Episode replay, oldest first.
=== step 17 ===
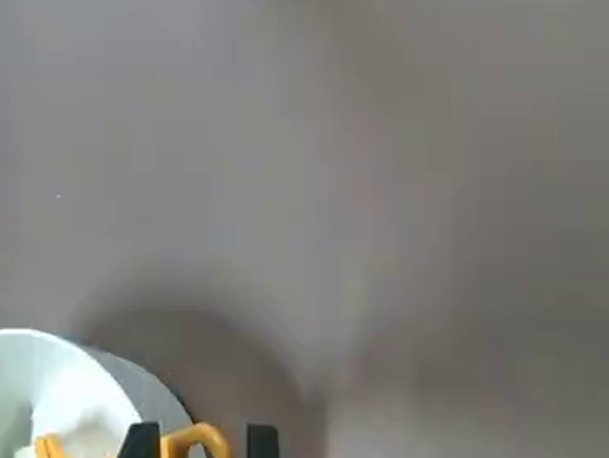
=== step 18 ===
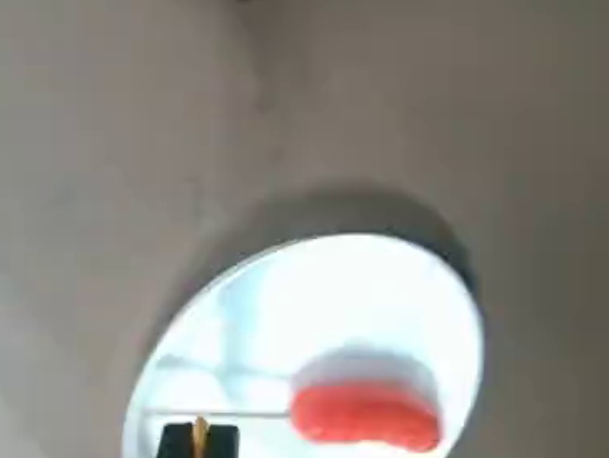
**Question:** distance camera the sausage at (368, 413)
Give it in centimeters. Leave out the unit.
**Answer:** 31.1

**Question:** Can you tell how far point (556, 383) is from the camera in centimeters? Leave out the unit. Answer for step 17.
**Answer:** 18.3

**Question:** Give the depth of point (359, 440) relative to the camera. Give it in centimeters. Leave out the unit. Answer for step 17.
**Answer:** 20.0

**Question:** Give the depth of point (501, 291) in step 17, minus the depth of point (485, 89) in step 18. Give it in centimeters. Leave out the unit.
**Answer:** -11.1

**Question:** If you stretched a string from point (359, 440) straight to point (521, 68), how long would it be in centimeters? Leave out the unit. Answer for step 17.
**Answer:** 12.1

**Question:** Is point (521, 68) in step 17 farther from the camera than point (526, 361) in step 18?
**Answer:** No.

